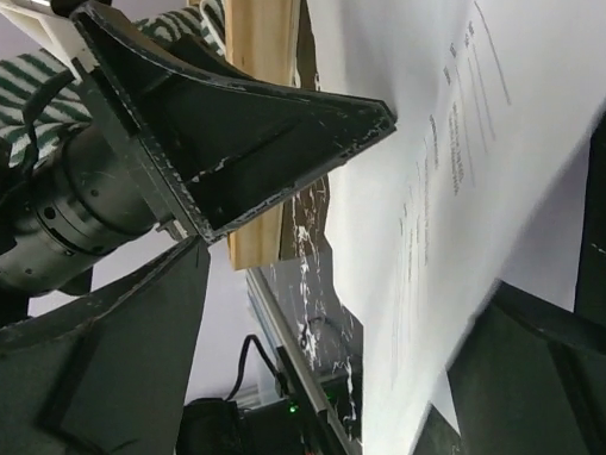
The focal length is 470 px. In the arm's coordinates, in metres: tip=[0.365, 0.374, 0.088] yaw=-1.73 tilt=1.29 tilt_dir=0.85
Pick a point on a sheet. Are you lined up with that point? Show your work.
Sheet: pixel (497, 20)
Spot straight below the gripper: (502, 225)
Offset right in the picture ≈ -0.005 m
Offset up in the picture ≈ 0.071 m
Picture right, in the arm's axes = (cos(yaw), sin(yaw)) = (cos(-1.73), sin(-1.73)) = (-0.159, -0.987)
Picture up, in the arm's axes = (-sin(yaw), cos(yaw)) = (0.987, -0.159)
Move = offset right × picture right + offset up × picture up = -0.005 × (-0.159, -0.987) + 0.071 × (0.987, -0.159) = (0.071, -0.006) m
Target = tip + move = (0.365, 0.374) + (0.071, -0.006) = (0.436, 0.368) m
Distance to move = √(0.071² + (-0.006)²) = 0.071 m
Lined up (within 0.02 m)? 0.071 ≥ 0.02, so no
